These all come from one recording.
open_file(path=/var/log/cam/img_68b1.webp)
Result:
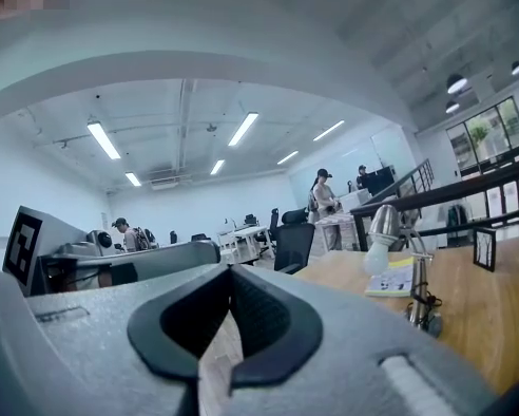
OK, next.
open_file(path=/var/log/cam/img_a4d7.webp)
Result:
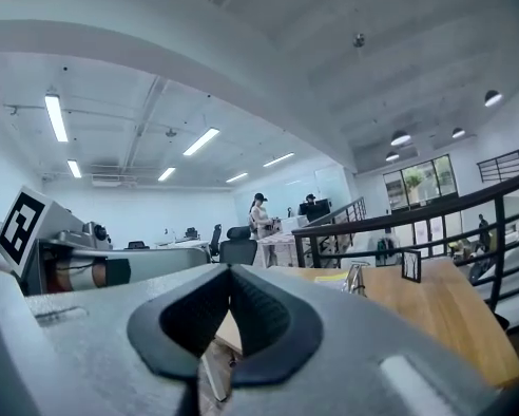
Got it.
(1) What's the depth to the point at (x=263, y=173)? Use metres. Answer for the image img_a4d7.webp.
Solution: 6.53
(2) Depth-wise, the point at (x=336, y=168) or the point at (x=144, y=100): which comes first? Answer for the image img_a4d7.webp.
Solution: point at (x=144, y=100)
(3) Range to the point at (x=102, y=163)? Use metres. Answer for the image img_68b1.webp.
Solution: 2.82
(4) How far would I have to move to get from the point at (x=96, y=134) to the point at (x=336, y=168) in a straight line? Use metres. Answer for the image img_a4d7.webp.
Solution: 6.93
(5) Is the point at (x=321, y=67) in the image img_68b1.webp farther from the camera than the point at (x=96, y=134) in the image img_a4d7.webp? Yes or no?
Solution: No.
